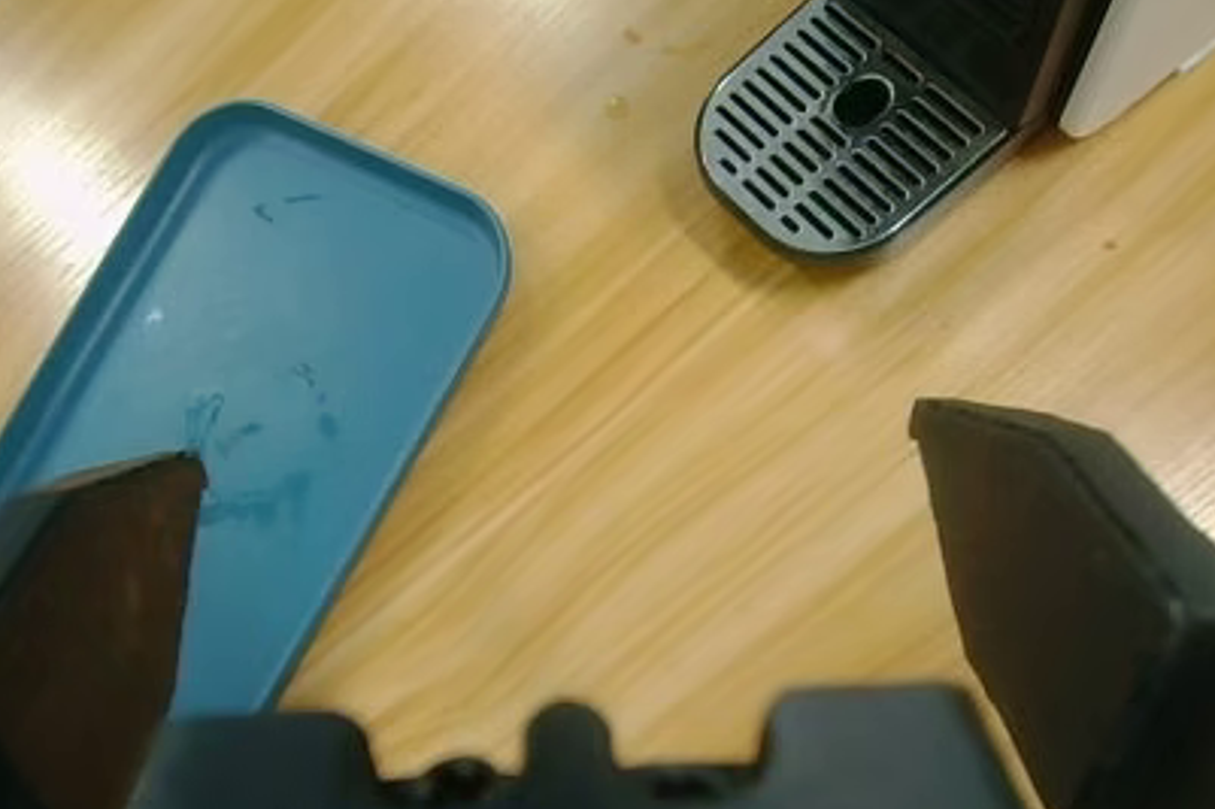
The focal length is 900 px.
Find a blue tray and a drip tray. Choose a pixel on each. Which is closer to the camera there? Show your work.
Blue tray: pixel (292, 295), depth: about 36.7 cm
Drip tray: pixel (831, 140), depth: about 29.6 cm
Compare the depths: 29.6 < 36.7
Closer to the camera: drip tray
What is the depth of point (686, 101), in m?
0.339
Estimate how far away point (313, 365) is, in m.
0.359
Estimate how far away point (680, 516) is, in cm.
31.3
